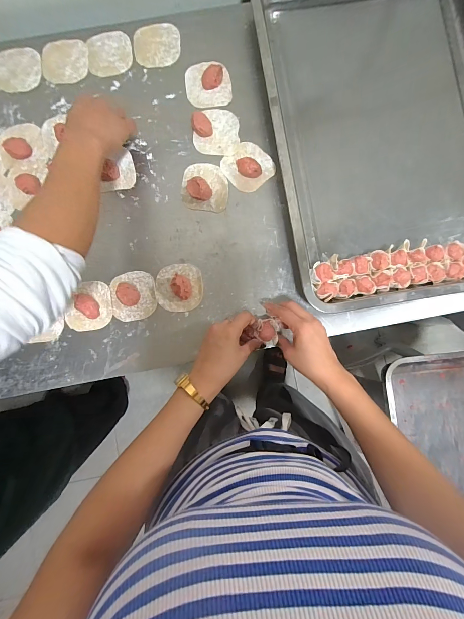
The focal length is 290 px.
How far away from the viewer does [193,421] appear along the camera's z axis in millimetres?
376

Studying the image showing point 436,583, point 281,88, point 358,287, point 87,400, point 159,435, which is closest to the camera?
point 436,583

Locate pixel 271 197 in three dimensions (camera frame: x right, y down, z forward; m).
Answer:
(0.068, -0.190, 0.500)

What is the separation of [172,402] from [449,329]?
52.50 inches

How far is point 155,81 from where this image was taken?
1.670 ft

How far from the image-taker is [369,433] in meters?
0.348

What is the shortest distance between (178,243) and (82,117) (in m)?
0.218

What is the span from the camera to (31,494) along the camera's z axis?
553 mm

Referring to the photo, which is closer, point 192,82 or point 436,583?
point 436,583

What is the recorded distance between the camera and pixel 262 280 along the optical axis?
49.0cm

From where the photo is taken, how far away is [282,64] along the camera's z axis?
507 millimetres

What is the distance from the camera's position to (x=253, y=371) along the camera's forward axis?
124.4 centimetres

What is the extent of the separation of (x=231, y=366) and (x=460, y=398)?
772mm

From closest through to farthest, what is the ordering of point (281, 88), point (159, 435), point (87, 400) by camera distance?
point (159, 435), point (281, 88), point (87, 400)

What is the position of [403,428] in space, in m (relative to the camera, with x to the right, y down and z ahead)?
(0.469, 0.324, 0.801)

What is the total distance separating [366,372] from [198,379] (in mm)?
1097

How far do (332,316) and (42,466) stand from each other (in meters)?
0.632

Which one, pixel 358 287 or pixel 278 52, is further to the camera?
pixel 278 52

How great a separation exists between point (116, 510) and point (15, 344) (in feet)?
0.628

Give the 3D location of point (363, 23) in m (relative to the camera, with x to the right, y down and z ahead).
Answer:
(0.242, -0.526, 0.541)

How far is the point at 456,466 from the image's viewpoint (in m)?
0.790

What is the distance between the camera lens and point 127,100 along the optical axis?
0.500 metres
